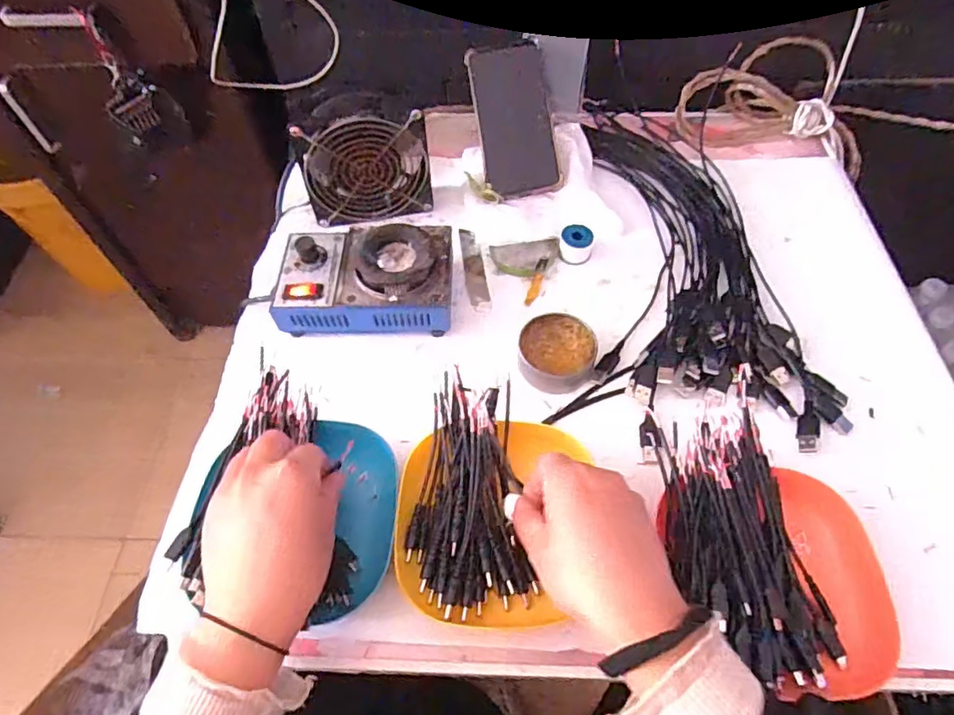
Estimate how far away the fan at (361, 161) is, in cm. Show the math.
Edges: (302, 177), (428, 153)
Physical size ≈ 12.1 cm
Size in the image = √((428 − 302)² + (177 − 153)²) = 128 px
Focal length ≈ 580 px
Depth = focal length × physical size / size in the image = 580 × 12.1 / 128 = 54.8 cm
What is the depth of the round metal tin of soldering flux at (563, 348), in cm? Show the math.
Edges: (558, 313), (558, 394)
Physical size ≈ 6.7 cm
Size in the image = 394 − 313 = 81 px
Depth = focal length × physical size / size in the image = 580 × 6.7 / 81 = 48.0 cm
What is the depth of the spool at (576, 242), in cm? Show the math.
Edges: (576, 224), (576, 265)
Physical size ≈ 3.9 cm
Size in the image = 265 − 224 = 41 px
Depth = focal length × physical size / size in the image = 580 × 3.9 / 41 = 55.2 cm
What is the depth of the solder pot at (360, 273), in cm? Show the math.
Edges: (277, 279), (452, 279)
Physical size ≈ 15.3 cm
Size in the image = 452 − 277 = 175 px
Depth = focal length × physical size / size in the image = 580 × 15.3 / 175 = 50.7 cm
